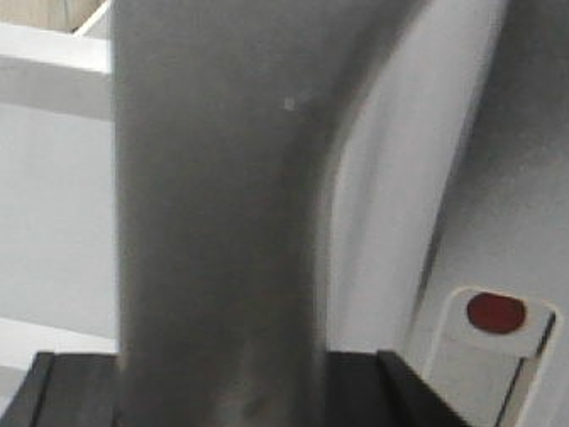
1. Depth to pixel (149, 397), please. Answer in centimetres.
8.5 cm
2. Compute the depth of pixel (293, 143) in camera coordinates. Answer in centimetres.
6.8 cm
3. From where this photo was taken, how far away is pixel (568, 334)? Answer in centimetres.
23.0 cm
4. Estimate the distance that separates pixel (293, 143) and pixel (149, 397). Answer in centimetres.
3.3 cm
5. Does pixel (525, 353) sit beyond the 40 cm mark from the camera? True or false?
False
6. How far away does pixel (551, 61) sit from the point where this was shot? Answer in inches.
8.1 in
